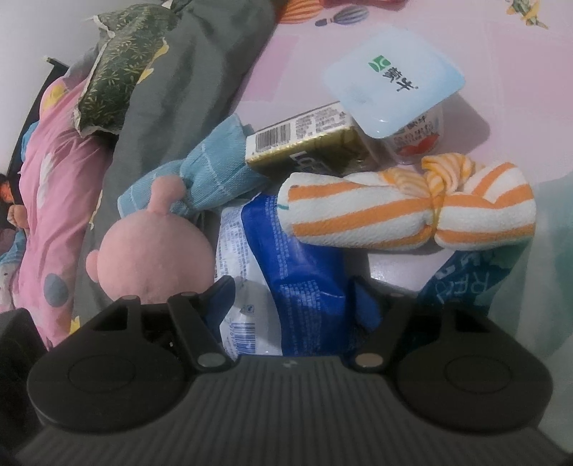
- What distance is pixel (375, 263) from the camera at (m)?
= 0.162
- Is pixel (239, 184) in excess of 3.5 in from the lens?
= Yes.
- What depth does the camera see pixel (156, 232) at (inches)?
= 6.7
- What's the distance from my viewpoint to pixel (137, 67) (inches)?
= 14.0
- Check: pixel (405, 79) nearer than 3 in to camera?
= No.
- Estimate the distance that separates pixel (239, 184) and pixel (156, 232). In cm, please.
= 6.8
